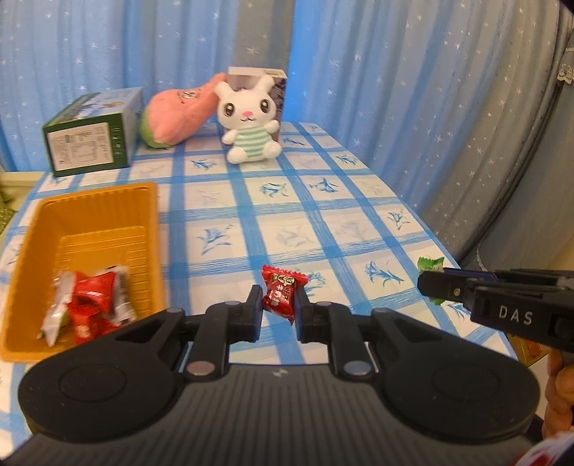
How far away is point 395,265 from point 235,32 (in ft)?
2.291

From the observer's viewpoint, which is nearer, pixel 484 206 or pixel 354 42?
pixel 354 42

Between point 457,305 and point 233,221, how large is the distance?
39.6 cm

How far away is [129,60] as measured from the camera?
2.132ft

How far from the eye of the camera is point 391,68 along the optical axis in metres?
0.699

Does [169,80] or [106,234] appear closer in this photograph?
[106,234]

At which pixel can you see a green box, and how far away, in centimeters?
[93, 136], 42.8 centimeters

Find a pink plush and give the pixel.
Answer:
[179,114]

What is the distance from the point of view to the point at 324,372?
2.31 inches

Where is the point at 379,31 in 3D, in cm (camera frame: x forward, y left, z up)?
(61.8, -30.5, 60.2)

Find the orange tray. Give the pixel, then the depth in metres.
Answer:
(107,201), 0.349 metres

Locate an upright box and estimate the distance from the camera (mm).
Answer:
(280, 90), 556 mm

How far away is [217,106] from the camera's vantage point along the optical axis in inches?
22.38

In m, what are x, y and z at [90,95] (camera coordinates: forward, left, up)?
(0.543, 0.530, 0.369)

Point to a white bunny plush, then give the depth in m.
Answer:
(249, 118), 0.511 m

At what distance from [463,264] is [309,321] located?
1.526 m

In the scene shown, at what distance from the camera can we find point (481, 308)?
0.108 meters

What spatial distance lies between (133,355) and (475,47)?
117.0 cm

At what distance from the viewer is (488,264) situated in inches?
39.28

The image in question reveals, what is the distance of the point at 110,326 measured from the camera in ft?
0.787

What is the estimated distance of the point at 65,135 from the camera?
1.308 ft

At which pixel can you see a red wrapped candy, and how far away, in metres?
(281,291), 0.149 metres

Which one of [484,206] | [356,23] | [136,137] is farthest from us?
[484,206]
